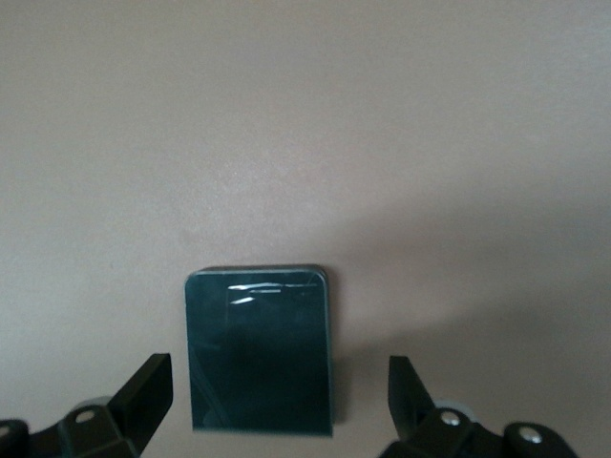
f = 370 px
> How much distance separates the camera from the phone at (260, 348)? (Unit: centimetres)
18.8 cm
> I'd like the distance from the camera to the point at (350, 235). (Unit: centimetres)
19.2 cm
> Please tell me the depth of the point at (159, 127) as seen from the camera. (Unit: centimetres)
20.7 cm
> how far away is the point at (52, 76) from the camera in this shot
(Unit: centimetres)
21.7 cm
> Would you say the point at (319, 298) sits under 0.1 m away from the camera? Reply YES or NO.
NO
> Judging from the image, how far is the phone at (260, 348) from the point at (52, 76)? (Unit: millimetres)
200 mm
